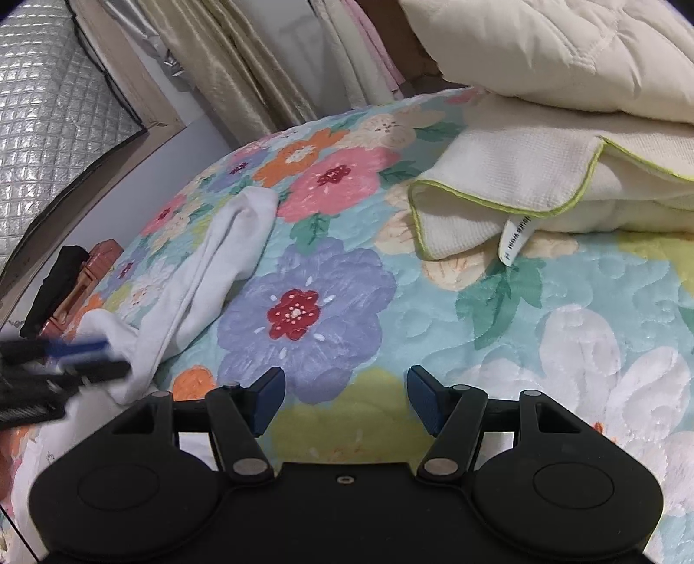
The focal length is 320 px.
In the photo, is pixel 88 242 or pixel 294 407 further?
pixel 88 242

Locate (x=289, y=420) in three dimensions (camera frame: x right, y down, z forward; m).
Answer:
(-0.032, 0.069, 0.181)

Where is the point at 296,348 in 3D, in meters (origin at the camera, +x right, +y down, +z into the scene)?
(-0.032, 0.030, 0.215)

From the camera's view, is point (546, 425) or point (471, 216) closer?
point (546, 425)

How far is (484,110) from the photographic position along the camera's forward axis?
18.4cm

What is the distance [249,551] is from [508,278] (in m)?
0.186

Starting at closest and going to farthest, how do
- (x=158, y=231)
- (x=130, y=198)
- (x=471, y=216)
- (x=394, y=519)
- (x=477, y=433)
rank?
(x=394, y=519)
(x=477, y=433)
(x=471, y=216)
(x=158, y=231)
(x=130, y=198)

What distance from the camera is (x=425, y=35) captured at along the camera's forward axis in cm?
13.4

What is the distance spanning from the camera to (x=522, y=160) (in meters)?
0.153

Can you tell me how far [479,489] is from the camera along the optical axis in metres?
0.049

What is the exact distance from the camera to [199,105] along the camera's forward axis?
3.700ft

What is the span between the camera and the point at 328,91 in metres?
1.153

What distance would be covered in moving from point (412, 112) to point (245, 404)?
0.474 meters

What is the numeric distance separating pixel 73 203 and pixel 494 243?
1264 mm

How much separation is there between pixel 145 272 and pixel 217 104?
0.820 metres

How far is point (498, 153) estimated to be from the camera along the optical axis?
6.52 inches

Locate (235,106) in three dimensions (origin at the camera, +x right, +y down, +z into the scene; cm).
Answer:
(-38.9, -70.8, 96.6)

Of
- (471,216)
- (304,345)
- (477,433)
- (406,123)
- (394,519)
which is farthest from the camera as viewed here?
(406,123)

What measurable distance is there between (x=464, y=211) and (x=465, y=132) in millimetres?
62

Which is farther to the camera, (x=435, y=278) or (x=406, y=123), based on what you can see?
(x=406, y=123)

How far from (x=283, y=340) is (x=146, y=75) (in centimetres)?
139.9

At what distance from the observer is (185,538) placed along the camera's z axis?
0.036m

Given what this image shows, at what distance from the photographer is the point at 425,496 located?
0.050 meters
